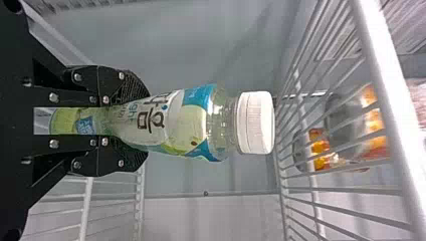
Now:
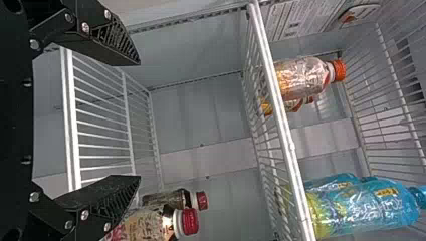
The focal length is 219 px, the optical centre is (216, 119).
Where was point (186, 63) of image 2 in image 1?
[200, 76]
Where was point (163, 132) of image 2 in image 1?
[156, 166]
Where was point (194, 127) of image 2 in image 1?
[199, 166]
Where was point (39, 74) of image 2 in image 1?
out of view
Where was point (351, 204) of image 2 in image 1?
out of view
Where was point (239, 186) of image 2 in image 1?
out of view
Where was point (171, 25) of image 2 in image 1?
out of view
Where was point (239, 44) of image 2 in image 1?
[283, 56]
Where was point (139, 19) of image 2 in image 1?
out of view
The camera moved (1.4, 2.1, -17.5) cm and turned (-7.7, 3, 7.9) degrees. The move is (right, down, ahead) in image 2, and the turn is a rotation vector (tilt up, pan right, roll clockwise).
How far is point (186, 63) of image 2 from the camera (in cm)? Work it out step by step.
Match in image 1: (200, 76)
Lens distortion: small
With the camera's turn undone = (200, 76) rotated by (7.7, -3, -7.9) degrees = (180, 48)
Shift in y = 48 - 63 = -15 px
Pixels from centre = 48 - 119 = -71 px
Depth = (focal length * move down - pixels from centre * move ahead) / shift = (219 * 2.1 - (-71) * (-17.5)) / (-15) = (459.9 - 1242.5) / (-15) = -782.6 / (-15) = 52.2 cm
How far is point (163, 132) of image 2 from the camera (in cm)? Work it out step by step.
Match in image 1: (156, 166)
Lens distortion: small
With the camera's turn undone = (156, 166) rotated by (7.7, -3, -7.9) degrees = (150, 145)
Shift in x = 150 - 163 = -13 px
Pixels from centre = 150 - 216 = -66 px
Depth = (focal length * move right - pixels from centre * move ahead) / shift = (219 * 1.4 - (-66) * (-17.5)) / (-13) = (306.6 - 1155) / (-13) = -848.4 / (-13) = 65.3 cm
